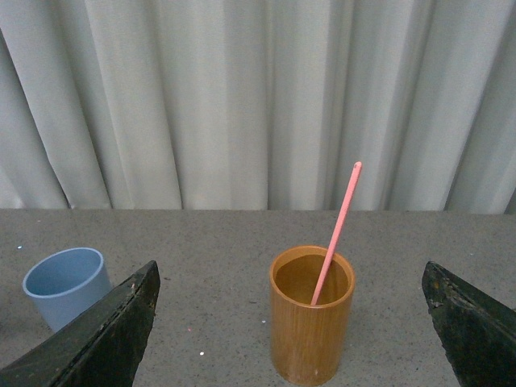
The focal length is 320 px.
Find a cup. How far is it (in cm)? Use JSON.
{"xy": [307, 334], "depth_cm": 28.9}
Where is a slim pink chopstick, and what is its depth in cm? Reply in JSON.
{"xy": [357, 167], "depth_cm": 27.9}
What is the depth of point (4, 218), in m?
0.611
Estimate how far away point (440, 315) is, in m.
0.090
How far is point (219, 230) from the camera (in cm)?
57.5
